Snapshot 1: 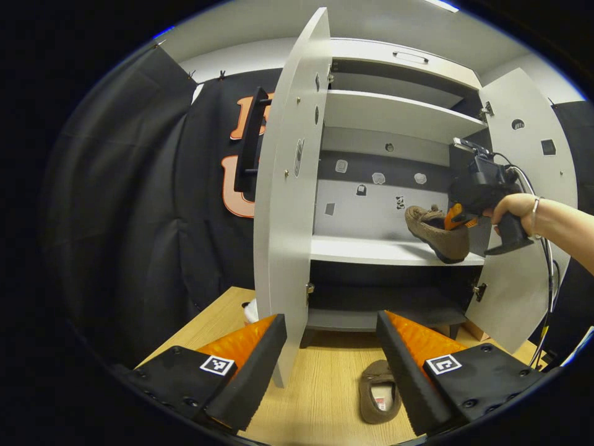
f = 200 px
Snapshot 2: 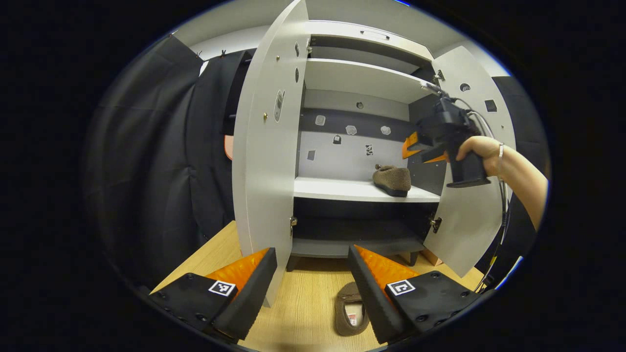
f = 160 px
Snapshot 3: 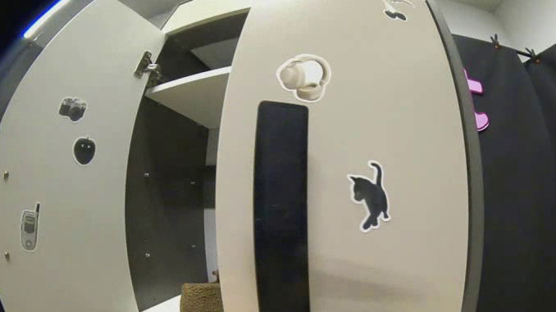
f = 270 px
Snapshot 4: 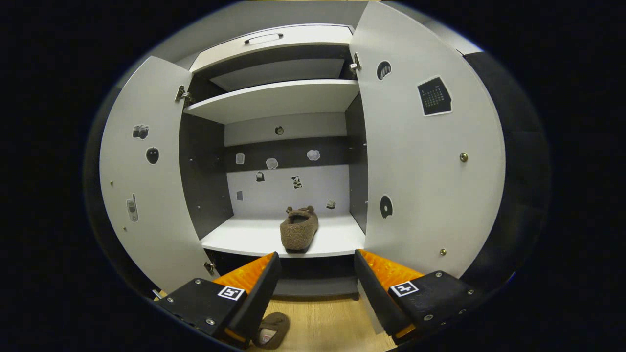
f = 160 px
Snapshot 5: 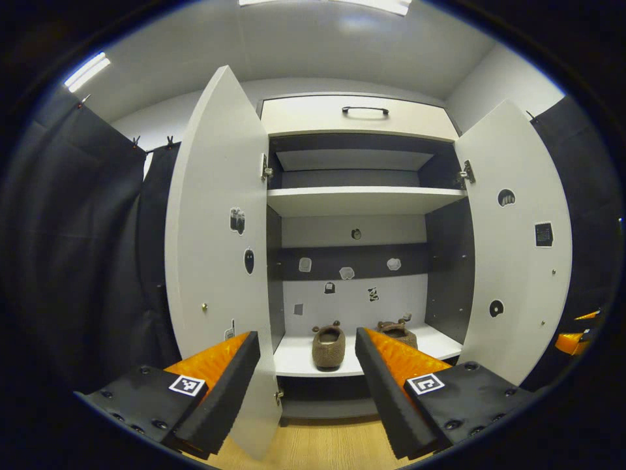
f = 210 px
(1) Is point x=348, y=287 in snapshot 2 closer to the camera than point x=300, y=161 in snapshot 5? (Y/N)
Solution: Y
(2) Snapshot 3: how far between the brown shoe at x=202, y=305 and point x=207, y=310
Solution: 0.015 m
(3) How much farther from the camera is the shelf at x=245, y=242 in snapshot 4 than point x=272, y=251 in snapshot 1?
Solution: 0.236 m
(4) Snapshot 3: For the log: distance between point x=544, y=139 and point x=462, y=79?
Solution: 0.799 m
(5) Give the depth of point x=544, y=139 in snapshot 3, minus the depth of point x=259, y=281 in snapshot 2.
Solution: 0.518 m
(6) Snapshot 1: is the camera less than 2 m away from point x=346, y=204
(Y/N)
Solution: Y
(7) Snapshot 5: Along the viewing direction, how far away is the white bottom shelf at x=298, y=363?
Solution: 0.452 m
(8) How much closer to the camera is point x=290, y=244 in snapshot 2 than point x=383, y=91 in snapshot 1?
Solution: 0.222 m
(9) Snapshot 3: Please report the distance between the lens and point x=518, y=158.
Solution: 0.634 m
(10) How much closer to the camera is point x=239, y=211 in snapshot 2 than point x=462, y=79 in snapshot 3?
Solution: 0.149 m
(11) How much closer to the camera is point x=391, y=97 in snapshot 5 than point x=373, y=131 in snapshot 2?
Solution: 0.237 m
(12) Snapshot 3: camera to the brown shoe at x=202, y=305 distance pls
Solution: 0.332 m
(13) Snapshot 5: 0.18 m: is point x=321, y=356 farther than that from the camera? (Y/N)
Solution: Y
